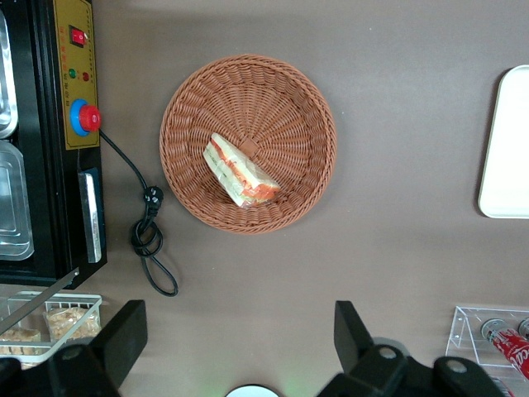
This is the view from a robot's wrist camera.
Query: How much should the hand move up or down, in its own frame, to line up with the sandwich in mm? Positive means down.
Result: -43
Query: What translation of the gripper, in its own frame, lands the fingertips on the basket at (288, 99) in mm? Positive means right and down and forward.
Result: 52, -162, 416
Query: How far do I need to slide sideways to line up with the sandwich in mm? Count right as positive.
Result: -26
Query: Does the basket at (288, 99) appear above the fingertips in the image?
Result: yes
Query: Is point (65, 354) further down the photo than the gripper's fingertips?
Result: yes
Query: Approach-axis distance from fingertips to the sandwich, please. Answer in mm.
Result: 338
